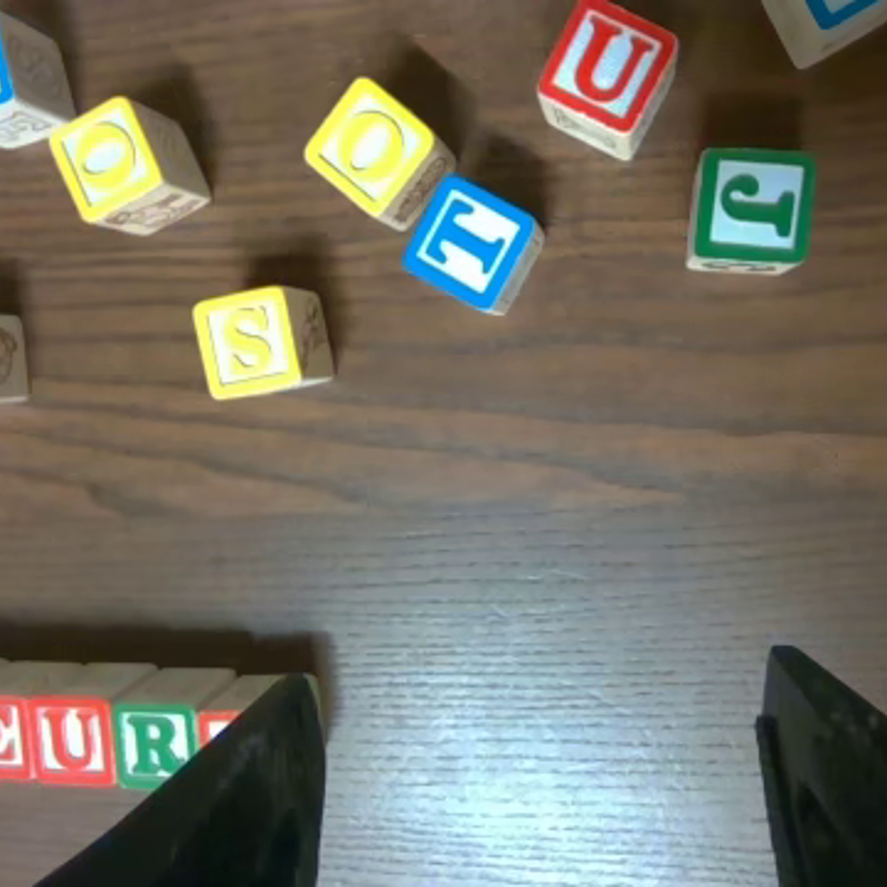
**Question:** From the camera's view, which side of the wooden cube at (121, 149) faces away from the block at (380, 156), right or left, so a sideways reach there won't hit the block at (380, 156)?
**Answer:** Left

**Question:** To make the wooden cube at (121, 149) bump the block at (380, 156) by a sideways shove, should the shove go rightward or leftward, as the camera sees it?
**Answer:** Rightward

